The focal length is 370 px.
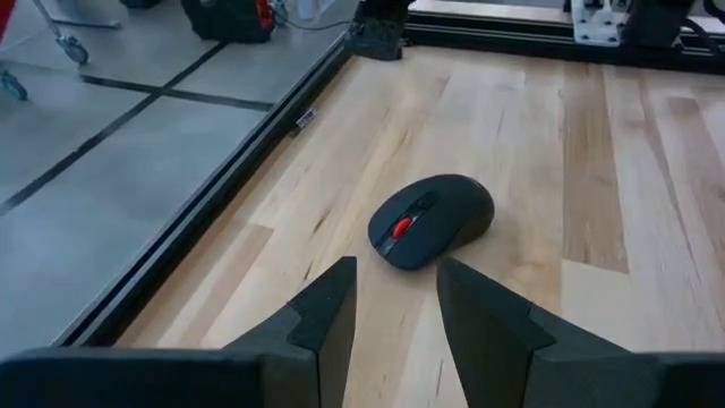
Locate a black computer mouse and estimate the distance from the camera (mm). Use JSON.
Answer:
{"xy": [431, 219], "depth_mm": 260}

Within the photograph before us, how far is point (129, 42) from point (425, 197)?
3078 mm

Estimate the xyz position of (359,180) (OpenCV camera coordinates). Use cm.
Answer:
(-0.5, -2.5, 34.0)

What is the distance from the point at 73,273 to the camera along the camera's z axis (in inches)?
49.09

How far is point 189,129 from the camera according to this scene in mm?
1775

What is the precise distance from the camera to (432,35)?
51.5 cm

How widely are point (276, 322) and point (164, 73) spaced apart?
258.0 centimetres

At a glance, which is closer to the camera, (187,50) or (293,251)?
(293,251)

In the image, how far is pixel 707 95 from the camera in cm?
39.8

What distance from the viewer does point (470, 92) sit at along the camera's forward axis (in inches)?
16.98

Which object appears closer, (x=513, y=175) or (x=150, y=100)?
(x=513, y=175)

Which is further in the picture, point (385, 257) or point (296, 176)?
point (296, 176)

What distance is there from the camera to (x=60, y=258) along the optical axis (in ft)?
4.24

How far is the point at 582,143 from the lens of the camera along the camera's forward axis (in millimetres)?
355

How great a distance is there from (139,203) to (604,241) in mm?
1597

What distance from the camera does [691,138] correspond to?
13.80 inches

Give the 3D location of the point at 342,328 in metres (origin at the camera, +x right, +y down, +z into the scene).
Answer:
(-0.004, 0.024, 0.072)

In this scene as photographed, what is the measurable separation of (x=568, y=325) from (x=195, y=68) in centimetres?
256.2
